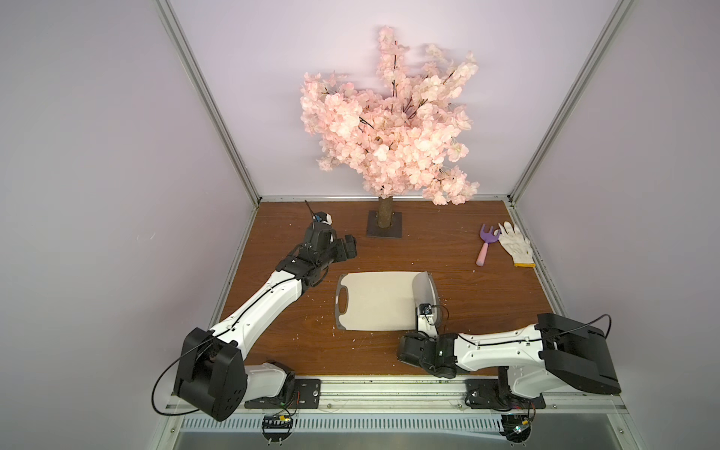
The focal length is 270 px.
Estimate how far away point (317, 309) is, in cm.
90.9
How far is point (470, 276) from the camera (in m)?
0.99
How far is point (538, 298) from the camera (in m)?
0.94
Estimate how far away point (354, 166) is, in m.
0.77
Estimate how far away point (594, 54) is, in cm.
78.7
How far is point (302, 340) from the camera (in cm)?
84.9
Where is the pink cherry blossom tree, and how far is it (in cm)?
(403, 135), 65.9 cm
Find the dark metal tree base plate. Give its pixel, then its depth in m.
(373, 228), 1.125 m
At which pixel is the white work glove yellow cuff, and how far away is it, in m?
(520, 248), 1.054 m
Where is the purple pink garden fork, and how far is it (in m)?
(489, 237), 1.075 m
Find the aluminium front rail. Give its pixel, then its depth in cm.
(335, 394), 76.3 cm
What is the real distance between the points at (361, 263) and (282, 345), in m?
0.38
